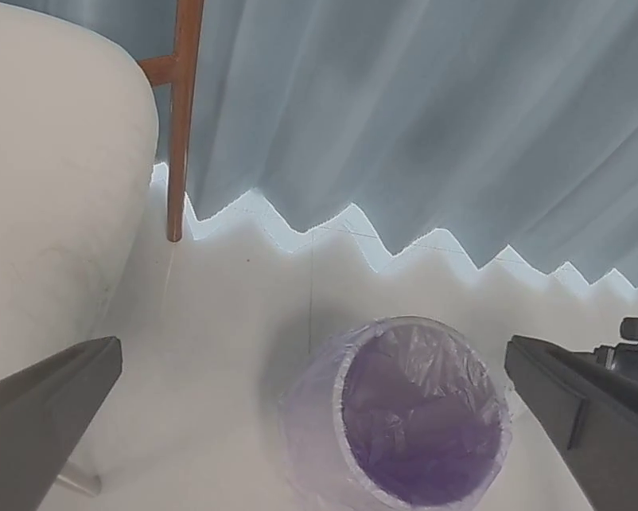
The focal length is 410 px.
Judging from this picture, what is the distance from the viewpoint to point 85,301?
25.7cm

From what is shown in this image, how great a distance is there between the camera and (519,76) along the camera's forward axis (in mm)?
508

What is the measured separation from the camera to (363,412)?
60.1 centimetres

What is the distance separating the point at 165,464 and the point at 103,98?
1.744 ft

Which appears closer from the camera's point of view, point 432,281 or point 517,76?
point 517,76

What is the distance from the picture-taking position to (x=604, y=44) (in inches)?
20.38

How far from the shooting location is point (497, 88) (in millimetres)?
547

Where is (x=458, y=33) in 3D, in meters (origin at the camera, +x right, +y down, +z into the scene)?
(0.213, -0.317, 0.531)

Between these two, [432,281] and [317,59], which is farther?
[432,281]

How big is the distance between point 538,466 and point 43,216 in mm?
908

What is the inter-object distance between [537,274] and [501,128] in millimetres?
612

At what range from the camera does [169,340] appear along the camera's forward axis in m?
0.693

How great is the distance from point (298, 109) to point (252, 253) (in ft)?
1.034

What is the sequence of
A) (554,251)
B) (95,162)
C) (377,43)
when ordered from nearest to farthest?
1. (95,162)
2. (377,43)
3. (554,251)

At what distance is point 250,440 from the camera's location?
65.1 centimetres

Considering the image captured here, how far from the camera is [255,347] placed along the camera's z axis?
2.425 feet

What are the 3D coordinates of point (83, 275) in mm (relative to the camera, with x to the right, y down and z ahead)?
(-158, 20, 260)

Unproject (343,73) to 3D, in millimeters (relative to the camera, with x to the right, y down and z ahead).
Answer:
(37, -258, 551)

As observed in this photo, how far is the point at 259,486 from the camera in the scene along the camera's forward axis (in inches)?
24.34

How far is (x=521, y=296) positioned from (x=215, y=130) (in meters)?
0.819

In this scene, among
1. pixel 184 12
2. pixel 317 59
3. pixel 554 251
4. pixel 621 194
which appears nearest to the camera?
pixel 184 12

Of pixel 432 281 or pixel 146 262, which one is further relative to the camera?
pixel 432 281

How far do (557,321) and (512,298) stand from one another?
14.0 cm
